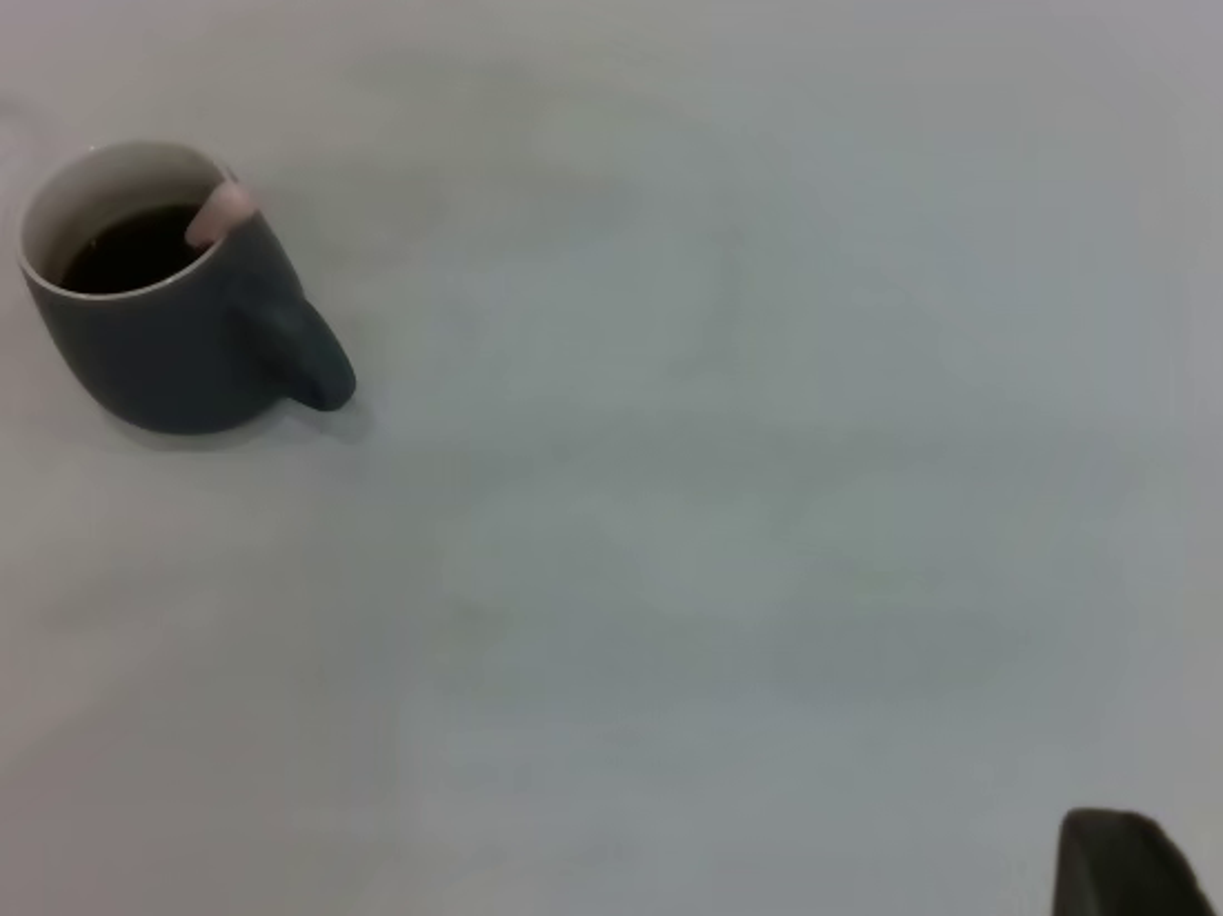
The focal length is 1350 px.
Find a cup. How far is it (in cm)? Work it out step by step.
Pixel: (167, 347)
Edge pixels: (70, 366), (278, 242)
Apparent span = sqrt((278 - 70)^2 + (366 - 242)^2) = 242 px
Actual span ≈ 9.5 cm
Distance = focal length * actual span / apparent span = 1350 * 9.5 / 242 = 53.0 cm
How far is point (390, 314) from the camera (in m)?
0.60
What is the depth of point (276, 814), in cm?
48.8
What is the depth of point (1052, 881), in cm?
48.2
